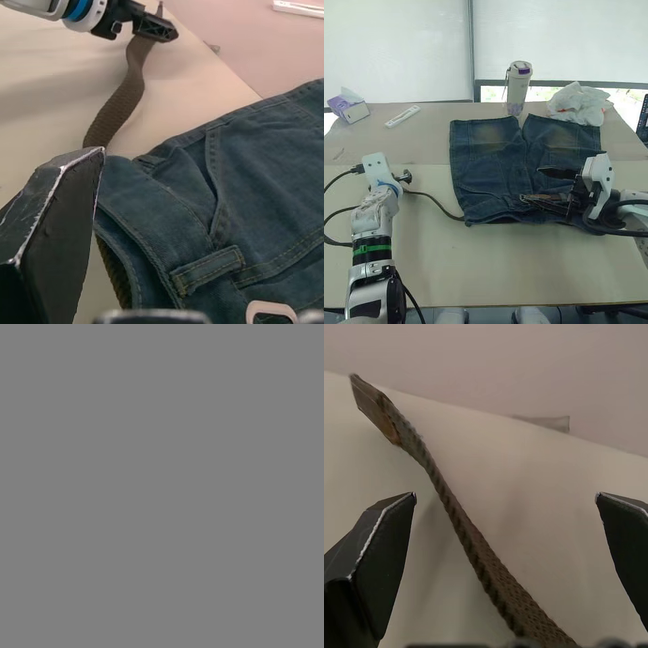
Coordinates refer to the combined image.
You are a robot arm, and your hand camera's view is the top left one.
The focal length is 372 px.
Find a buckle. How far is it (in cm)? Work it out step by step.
Position in the image: (271, 312)
Opposite edges: (245, 314), (296, 314)
Apparent span = 296 - 245 = 51 px
True span ≈ 2.9 cm
Distance = focal length * true span / apparent span = 372 * 2.9 / 51 = 21.2 cm
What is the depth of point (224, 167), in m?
0.305
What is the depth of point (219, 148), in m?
0.325
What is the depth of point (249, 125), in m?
0.364
